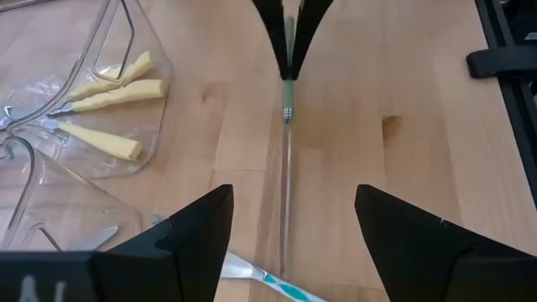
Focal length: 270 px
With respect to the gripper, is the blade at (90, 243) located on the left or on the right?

Left

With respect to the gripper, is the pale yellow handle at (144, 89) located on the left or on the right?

Left

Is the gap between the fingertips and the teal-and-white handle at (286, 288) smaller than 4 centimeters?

No

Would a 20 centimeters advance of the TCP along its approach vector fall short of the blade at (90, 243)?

No

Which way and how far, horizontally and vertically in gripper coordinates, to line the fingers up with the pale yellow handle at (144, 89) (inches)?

Left: 5.5 inches; up: 0.9 inches

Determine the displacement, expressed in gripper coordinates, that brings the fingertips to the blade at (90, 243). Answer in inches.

Left: 6.3 inches; down: 3.6 inches; forward: 3.5 inches

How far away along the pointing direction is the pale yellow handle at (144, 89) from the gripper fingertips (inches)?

7.4 inches

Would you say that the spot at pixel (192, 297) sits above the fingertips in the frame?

No

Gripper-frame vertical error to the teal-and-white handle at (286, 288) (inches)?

Down: 3.5 inches

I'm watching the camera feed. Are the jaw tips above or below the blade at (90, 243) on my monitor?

Above

